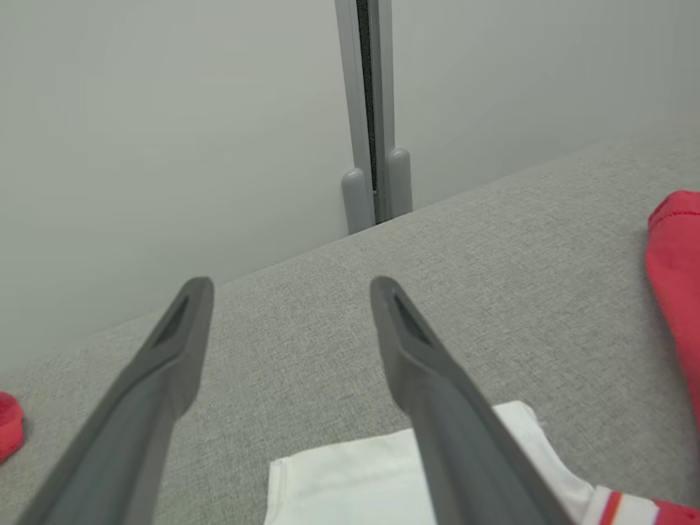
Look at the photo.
Report the depth value at the spot at pixel 461,154. Report lengths in centimetres. Reply in plain English.
Answer:
About 74.0 centimeters from the camera.
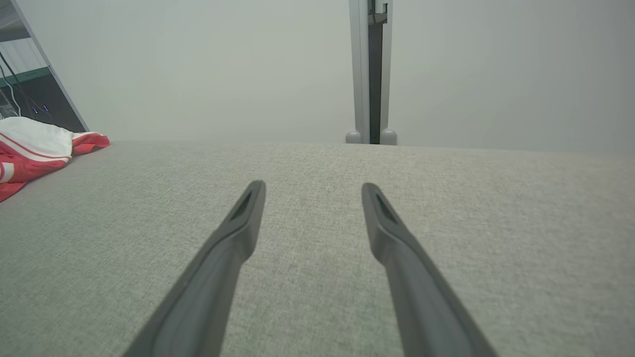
Report the depth value at the spot at pixel 404,85. Report lengths in centimetres. Reply in plain English.
Answer:
About 53.6 centimeters from the camera.
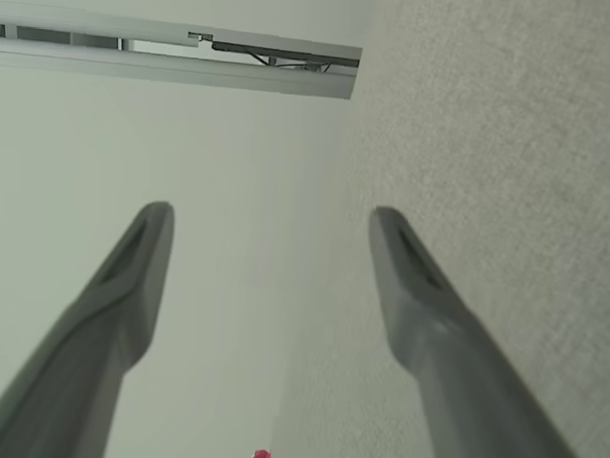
Report the depth value at the spot at pixel 468,410. Report lengths in centimetres. Reply in plain English.
Answer:
About 6.7 centimeters from the camera.
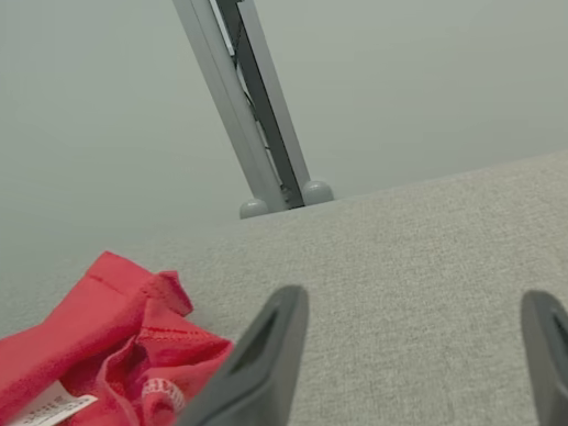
Report the depth value at the spot at pixel 527,199. Report lengths in centimetres. Reply in plain English.
Answer:
About 30.0 centimeters from the camera.
